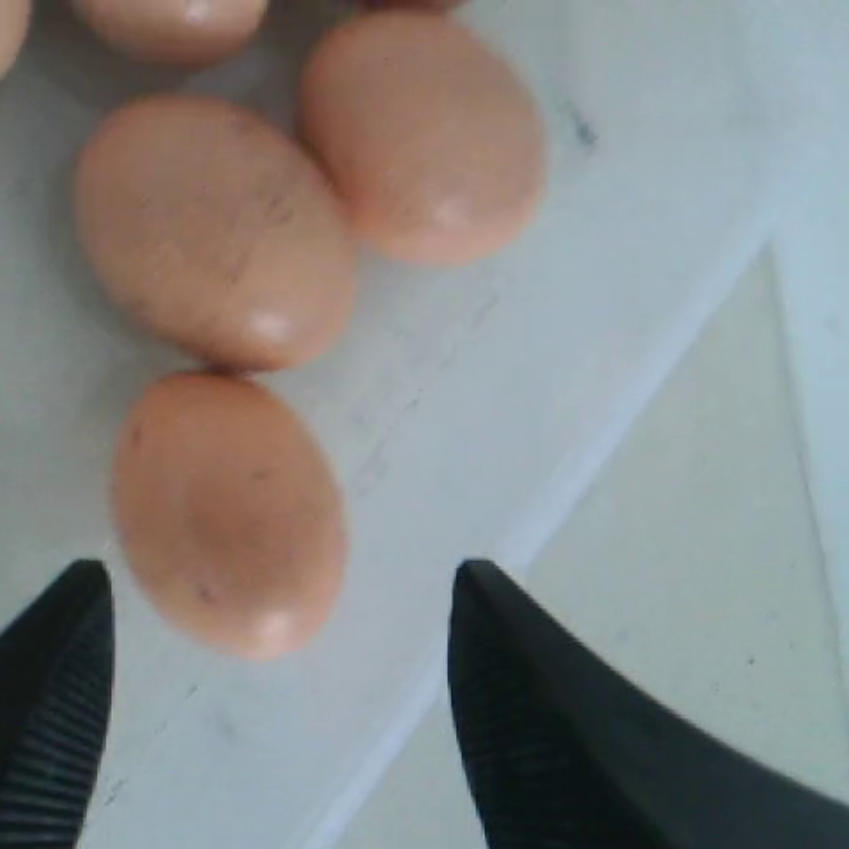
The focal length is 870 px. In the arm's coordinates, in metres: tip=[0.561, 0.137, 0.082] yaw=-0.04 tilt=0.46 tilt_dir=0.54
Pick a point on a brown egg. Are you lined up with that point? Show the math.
Brown egg: at (214, 230)
Going straight down, the gripper lands at: (225, 561)
Offset right in the image: about 0.002 m
Offset up in the image: about 0.055 m
Image right, in the arm's axes = (cos(yaw), sin(yaw)) = (cos(-0.04), sin(-0.04)) = (0.999, -0.040)
Image up, in the arm's axes = (-sin(yaw), cos(yaw)) = (0.040, 0.999)
Move = offset right * image right + offset up * image up = 0.002 * (0.999, -0.040) + 0.055 * (0.040, 0.999) = (0.004, 0.055) m
New position = tip + move = (0.561, 0.137) + (0.004, 0.055) = (0.565, 0.192) m
Length of the move = sqrt(0.004^2 + 0.055^2) = 0.055 m
Lined up (within 0.02 m)? 0.055 >= 0.02, so no
